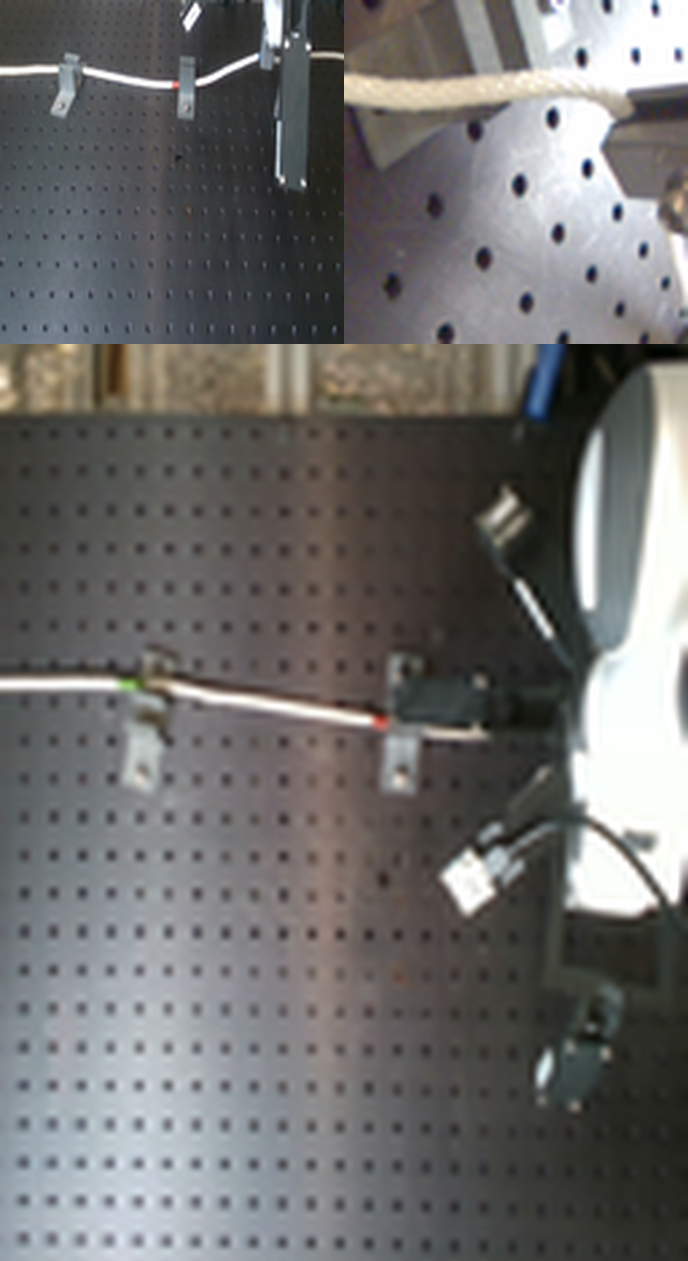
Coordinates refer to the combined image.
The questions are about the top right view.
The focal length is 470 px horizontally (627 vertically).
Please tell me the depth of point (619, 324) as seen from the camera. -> Maybe 20.8 cm.
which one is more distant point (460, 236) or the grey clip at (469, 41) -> Farther: point (460, 236)
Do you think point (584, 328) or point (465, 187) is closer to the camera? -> point (465, 187)
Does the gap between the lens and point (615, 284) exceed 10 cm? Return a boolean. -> True
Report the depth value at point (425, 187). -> Roughly 14.9 cm.
